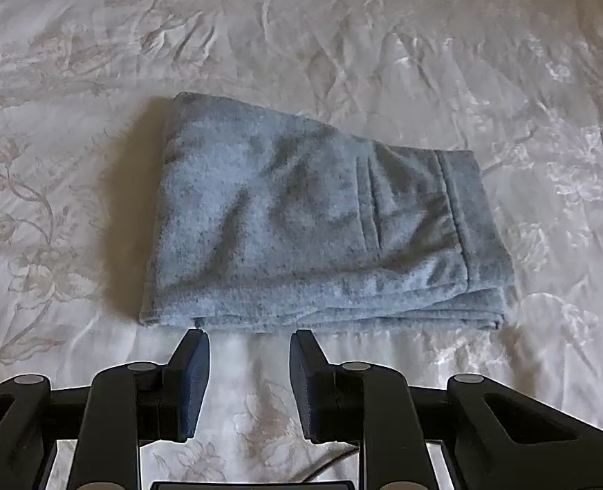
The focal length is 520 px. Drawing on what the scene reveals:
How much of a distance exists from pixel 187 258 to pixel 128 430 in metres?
0.278

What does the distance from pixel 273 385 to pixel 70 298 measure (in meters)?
0.149

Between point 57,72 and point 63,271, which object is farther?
point 57,72

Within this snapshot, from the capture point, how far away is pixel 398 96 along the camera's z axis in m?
0.540

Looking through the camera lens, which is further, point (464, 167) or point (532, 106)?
point (532, 106)

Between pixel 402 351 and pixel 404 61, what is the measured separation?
389mm

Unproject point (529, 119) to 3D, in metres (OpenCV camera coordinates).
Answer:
(0.272, -0.144, 0.554)

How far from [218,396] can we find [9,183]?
10.53 inches

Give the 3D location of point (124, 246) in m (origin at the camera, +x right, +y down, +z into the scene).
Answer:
(-0.131, 0.002, 0.366)

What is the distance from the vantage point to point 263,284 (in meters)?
0.341

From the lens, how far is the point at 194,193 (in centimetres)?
39.1

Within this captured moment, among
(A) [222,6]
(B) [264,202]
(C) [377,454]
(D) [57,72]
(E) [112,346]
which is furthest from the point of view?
(A) [222,6]

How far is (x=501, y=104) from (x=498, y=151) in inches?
3.63

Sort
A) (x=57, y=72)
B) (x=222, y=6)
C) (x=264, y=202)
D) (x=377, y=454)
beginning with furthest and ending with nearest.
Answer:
(x=222, y=6) → (x=57, y=72) → (x=264, y=202) → (x=377, y=454)

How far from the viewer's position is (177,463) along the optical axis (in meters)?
0.272

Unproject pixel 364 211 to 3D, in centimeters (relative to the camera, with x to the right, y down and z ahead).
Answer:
(5.0, -2.6, 40.8)

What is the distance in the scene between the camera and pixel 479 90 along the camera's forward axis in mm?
573

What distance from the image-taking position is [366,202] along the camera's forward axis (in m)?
0.416

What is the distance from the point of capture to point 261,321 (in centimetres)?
31.9

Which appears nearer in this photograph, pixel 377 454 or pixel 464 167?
pixel 377 454

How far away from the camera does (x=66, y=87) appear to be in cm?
48.2

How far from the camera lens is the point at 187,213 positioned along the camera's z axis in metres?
0.377

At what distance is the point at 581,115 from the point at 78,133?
0.594 m
